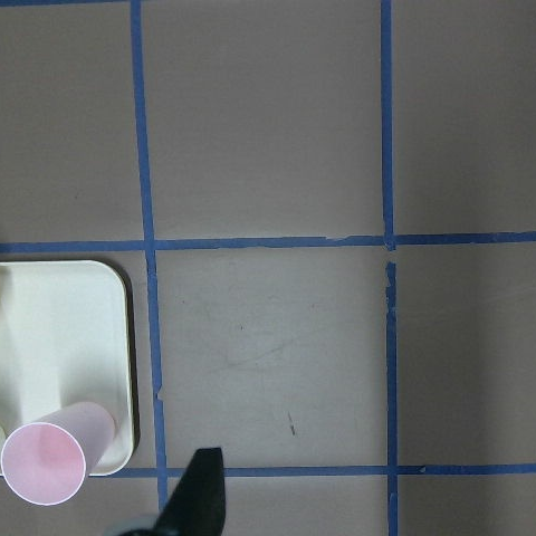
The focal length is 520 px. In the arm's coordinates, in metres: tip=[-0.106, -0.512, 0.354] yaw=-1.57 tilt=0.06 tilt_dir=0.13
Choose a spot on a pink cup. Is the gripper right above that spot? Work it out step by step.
Pink cup: at (49, 455)
Going straight down, the gripper lands at: (357, 306)
Offset right in the picture ≈ -0.285 m
Offset up in the picture ≈ -0.124 m
Picture right, in the arm's axes = (cos(yaw), sin(yaw)) = (cos(-1.57), sin(-1.57)) = (0.001, -1.000)
Picture up, in the arm's axes = (-sin(yaw), cos(yaw)) = (1.000, 0.001)
Move = offset right * picture right + offset up * picture up = -0.285 * (0.001, -1.000) + (-0.124) * (1.000, 0.001) = (-0.124, 0.285) m
New position = tip + move = (-0.106, -0.512) + (-0.124, 0.285) = (-0.230, -0.227) m
Distance to move = sqrt((-0.124)^2 + 0.285^2) = 0.311 m
Lined up (within 0.02 m)? 0.311 >= 0.02, so no
